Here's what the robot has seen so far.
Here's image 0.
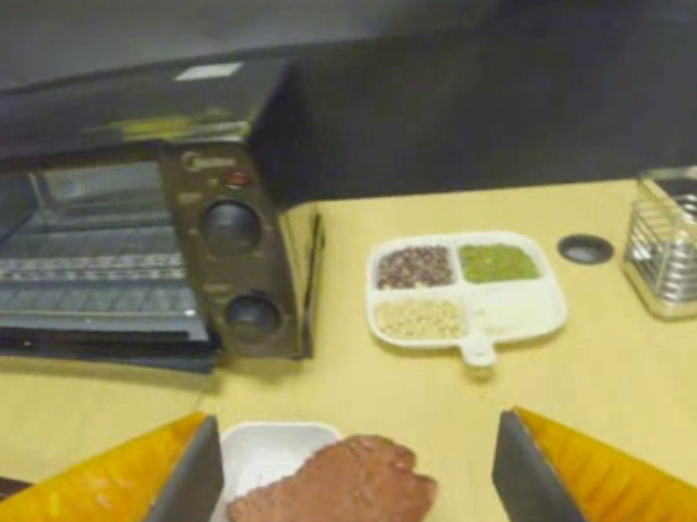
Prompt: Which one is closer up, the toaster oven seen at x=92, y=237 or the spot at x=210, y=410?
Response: spot at x=210, y=410

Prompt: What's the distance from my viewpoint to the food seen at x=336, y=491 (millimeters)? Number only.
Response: 240

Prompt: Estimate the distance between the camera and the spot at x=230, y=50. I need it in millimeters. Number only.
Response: 625

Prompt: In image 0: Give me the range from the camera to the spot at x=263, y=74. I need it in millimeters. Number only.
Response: 438

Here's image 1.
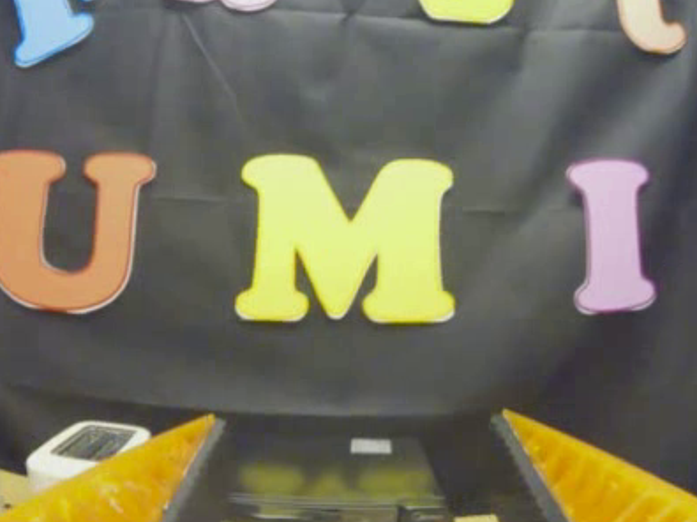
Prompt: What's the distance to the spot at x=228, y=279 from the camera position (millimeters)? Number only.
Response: 892

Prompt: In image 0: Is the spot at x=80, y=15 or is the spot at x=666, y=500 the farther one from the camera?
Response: spot at x=80, y=15

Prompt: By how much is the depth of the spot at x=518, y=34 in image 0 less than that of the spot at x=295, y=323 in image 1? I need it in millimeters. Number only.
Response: 290

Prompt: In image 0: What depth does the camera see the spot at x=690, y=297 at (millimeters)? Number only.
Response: 379

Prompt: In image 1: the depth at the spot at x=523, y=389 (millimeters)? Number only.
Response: 878

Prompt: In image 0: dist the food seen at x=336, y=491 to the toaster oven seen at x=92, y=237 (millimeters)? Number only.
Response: 398

